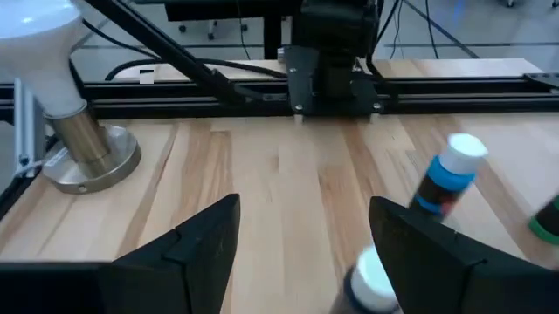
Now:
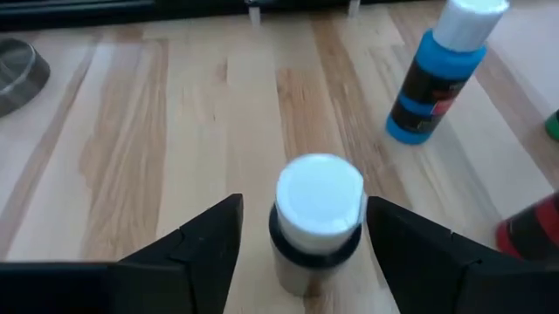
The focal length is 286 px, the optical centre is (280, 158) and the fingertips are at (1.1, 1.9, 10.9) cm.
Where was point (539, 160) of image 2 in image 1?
[527, 253]
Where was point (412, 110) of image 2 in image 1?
[425, 207]
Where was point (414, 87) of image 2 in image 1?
[426, 192]
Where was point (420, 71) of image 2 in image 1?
[431, 182]
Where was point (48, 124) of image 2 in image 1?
[142, 197]
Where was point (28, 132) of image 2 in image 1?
[127, 203]
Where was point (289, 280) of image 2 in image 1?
out of view
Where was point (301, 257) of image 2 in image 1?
[364, 311]
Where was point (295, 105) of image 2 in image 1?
[333, 195]
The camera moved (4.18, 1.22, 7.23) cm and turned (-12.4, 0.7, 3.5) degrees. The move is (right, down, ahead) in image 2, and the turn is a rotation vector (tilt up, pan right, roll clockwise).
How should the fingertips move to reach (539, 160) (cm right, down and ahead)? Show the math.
In image 1: (527, 253)
Lens distortion: small
With the camera's turn undone = (527, 253) rotated by (12.4, -0.7, -3.5) degrees = (514, 173)
Shift in x = 514 - 539 = -25 px
Pixels from centre = 514 - 280 = 234 px
Depth = (focal length × move right - pixels from centre × move ahead) / shift = (286 × 4.18 - 234 × 7.23) / (-25) = (1195.48 - 1691.82) / (-25) = -496.34 / (-25) = 19.9 cm
Right of the camera ≈ 18.3 cm
Down from the camera ≈ 0.2 cm
Offset = (right, down, depth) - fingertips = (18.3, 0.2, 19.9) - (1.1, 1.9, 10.9) = (17.2, -1.7, 9.0) cm
If I closed now, would that point be between the fingertips? no
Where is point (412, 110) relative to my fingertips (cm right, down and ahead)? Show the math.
In image 1: (425, 207)
Lens distortion: small
With the camera's turn undone = (425, 207) rotated by (12.4, -0.7, -3.5) degrees = (420, 136)
Shift in y = 136 - 110 = 26 px
Pixels from centre = 136 - 158 = -22 px
Depth = (focal length × move down - pixels from centre × move ahead) / shift = (286 × 1.22 - (-22) × 7.23) / 26 = (348.92 - (-159.06)) / 26 = 507.98 / 26 = 19.5 cm
Right of the camera = (x - centre x) × depth / focal length = (412 - 280) × 19.5 / 286 = 9.0 cm
Down from the camera = (y - centre y) × depth / focal length = (110 - 158) × 19.5 / 286 = -3.3 cm
Offset = (right, down, depth) - fingertips = (9.0, -3.3, 19.5) - (1.1, 1.9, 10.9) = (7.9, -5.2, 8.6) cm
If I closed now, would that point be between the fingertips? no
